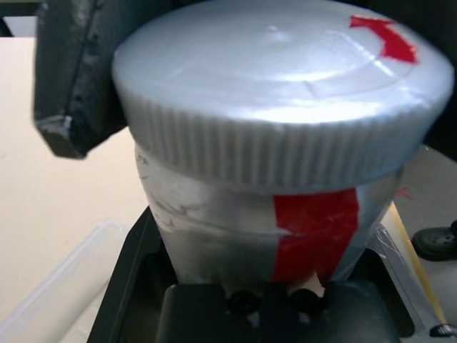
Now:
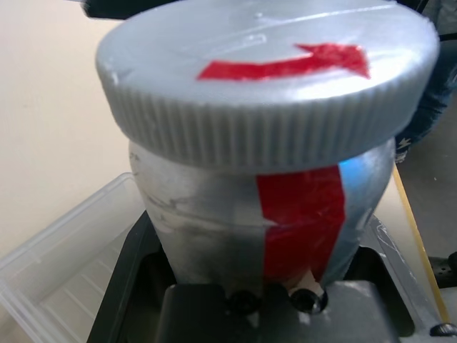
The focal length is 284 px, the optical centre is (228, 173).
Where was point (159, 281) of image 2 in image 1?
on the gripper
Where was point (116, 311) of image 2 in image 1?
on the gripper
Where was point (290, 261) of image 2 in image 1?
on the gripper
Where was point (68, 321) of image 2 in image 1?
out of view
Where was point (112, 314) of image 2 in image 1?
on the gripper
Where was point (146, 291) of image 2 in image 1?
on the gripper
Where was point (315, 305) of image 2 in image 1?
on the gripper
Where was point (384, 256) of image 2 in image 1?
on the gripper
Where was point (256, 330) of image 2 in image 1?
on the gripper
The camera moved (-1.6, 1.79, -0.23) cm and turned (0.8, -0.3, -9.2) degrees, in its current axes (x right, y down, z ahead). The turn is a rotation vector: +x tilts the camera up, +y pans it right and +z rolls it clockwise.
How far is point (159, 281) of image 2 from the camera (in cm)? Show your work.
Match in image 1: it moves with the camera, so can't triangulate
Estimated depth ≈ 8.2 cm
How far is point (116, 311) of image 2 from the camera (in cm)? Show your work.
Match in image 1: it moves with the camera, so can't triangulate
Estimated depth ≈ 6.7 cm
